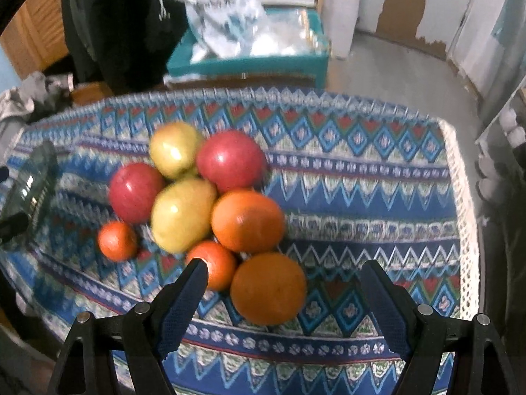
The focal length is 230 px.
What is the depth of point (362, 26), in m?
1.10
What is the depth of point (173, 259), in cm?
22.5
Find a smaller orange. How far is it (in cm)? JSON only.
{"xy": [216, 265], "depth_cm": 18.5}
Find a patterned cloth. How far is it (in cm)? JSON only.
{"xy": [368, 193], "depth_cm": 25.3}
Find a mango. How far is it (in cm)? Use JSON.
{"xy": [182, 213], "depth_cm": 18.9}
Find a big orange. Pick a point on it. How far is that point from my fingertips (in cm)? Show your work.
Where the fingertips would meet: pixel (286, 265), depth ≈ 12.9 cm
Big orange: pixel (268, 289), depth ≈ 16.6 cm
Forward = object depth − fingertip depth = 16.6 − 12.9 = 3.7 cm
Right of the fingertips ≈ -1.3 cm
Down from the fingertips ≈ 3.0 cm
Total distance = √(forward² + right² + down²) = √(3.7² + (-1.3)² + 3.0²) = 4.9 cm
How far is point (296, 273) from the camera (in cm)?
17.9
